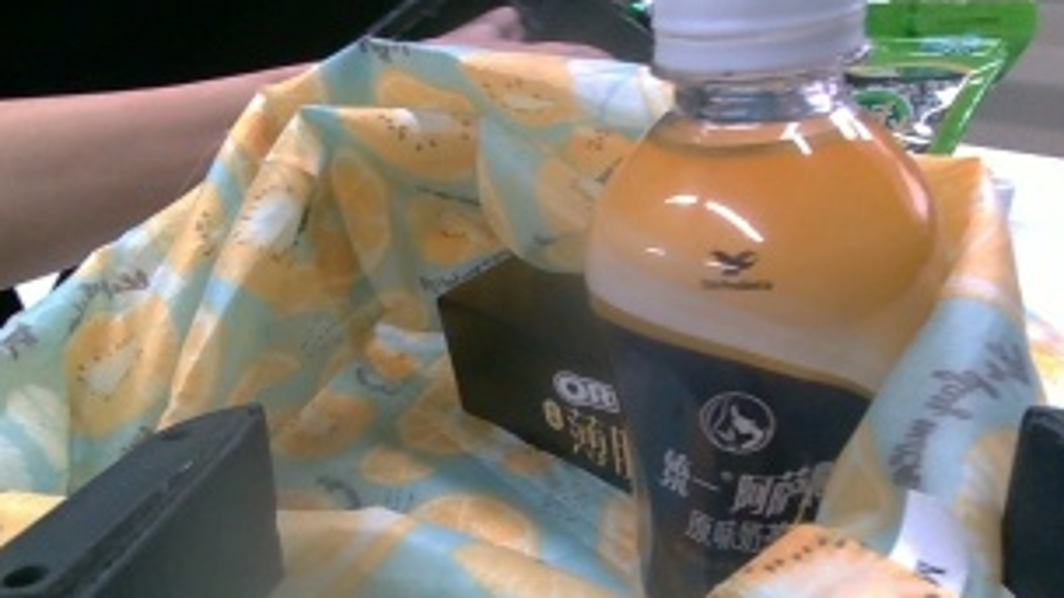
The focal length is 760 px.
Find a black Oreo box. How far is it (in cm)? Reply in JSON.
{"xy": [523, 333], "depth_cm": 24.8}
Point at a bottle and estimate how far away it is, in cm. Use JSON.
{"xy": [764, 264], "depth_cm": 10.8}
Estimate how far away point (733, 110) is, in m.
0.112
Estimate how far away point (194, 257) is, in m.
0.219
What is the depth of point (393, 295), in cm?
27.3
